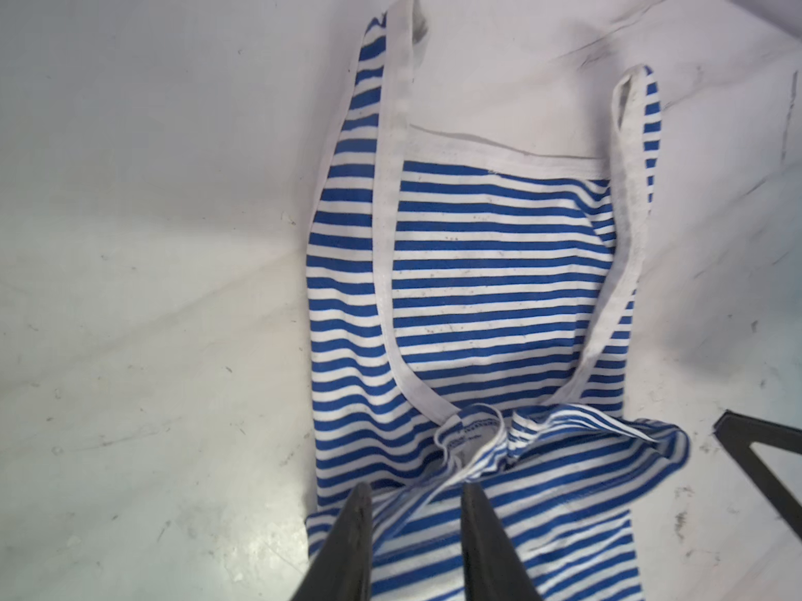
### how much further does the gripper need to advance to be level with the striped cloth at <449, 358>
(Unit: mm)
Estimated 103 millimetres.

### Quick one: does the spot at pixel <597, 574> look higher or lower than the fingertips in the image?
The spot at pixel <597, 574> is lower in the image.

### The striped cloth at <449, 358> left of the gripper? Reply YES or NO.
NO

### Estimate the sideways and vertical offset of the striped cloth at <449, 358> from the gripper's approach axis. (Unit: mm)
You'd move 17 millimetres right and 26 millimetres down.

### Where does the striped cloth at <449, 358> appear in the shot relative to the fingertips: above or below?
In the shot, the striped cloth at <449, 358> is above the fingertips.

